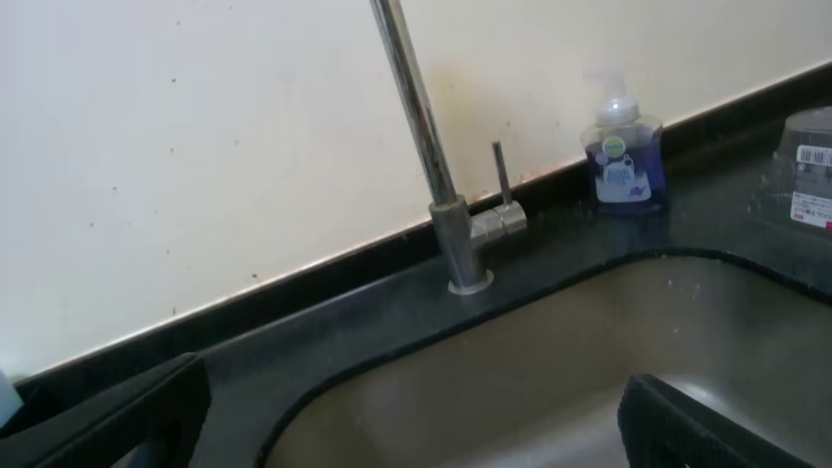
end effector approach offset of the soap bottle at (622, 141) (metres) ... 0.38
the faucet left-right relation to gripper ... right
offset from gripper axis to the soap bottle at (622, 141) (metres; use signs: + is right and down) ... (0.22, 0.05)
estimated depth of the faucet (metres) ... 0.42
